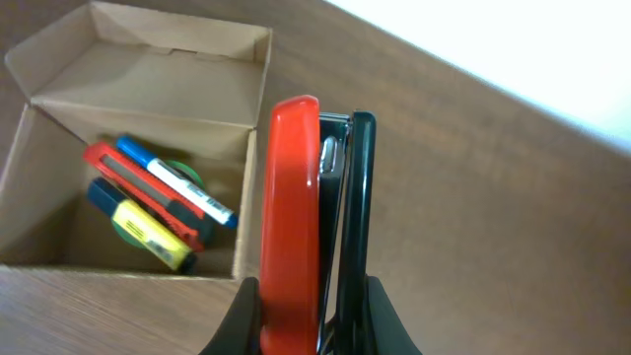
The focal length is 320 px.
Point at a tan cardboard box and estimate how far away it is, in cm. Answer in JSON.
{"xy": [145, 73], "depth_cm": 32.3}
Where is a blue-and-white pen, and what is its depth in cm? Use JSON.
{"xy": [141, 156], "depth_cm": 31.0}
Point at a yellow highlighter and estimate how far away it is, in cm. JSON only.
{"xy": [128, 215], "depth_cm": 28.7}
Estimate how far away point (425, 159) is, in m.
0.433
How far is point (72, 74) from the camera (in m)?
0.301
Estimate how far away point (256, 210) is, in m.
0.378
